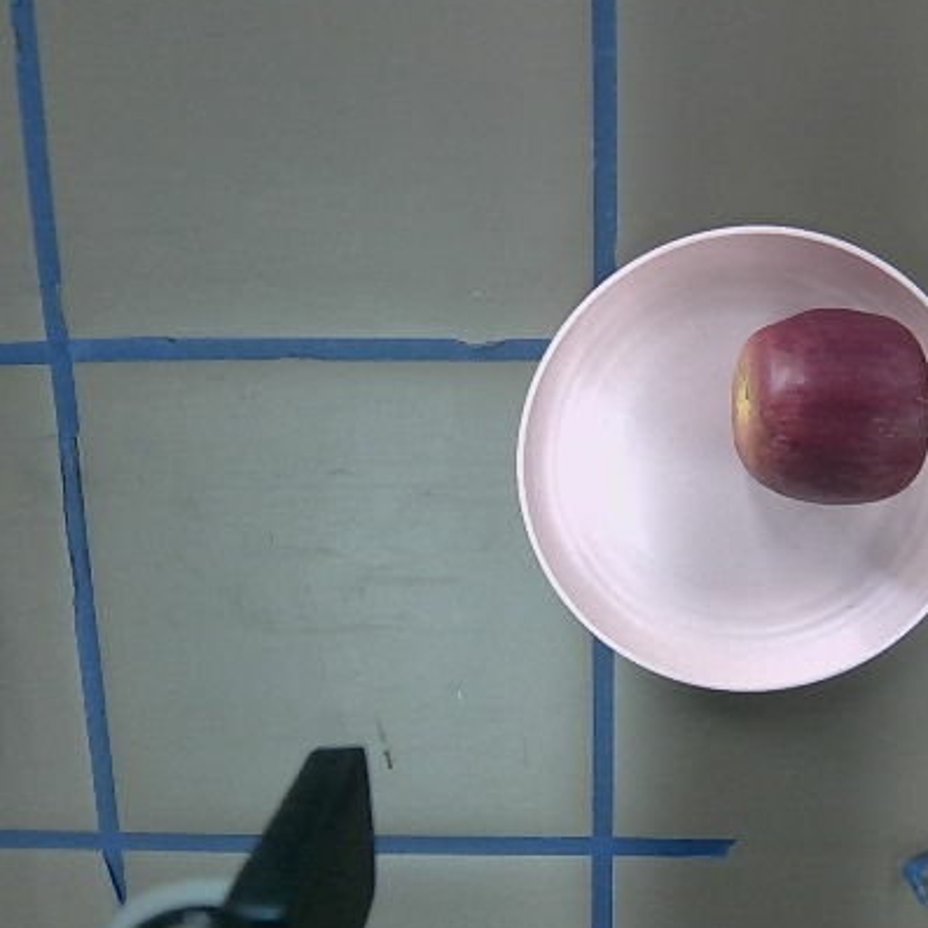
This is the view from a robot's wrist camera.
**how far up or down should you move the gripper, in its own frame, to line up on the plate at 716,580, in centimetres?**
down: 6.1

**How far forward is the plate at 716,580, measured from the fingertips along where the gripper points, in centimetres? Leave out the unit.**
32.1

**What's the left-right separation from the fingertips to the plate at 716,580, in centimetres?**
right: 2.5

